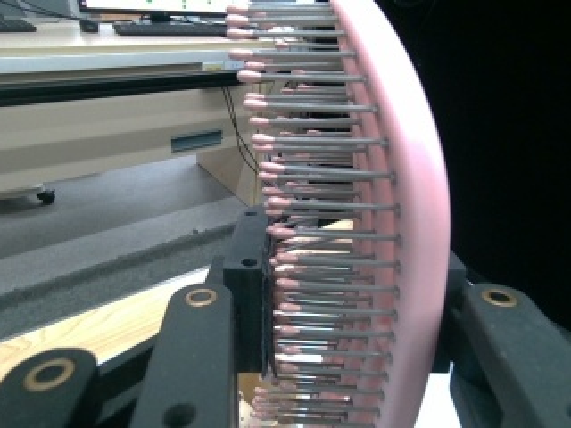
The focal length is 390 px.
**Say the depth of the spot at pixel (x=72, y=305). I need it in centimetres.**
126.0 centimetres

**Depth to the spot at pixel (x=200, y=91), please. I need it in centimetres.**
140.9 centimetres

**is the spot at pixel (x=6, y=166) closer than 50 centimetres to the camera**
no

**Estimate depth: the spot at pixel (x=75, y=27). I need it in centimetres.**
134.2 centimetres

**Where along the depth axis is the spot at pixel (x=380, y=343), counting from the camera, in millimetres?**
79 millimetres

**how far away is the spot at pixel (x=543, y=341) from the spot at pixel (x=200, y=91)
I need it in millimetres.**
1469 millimetres

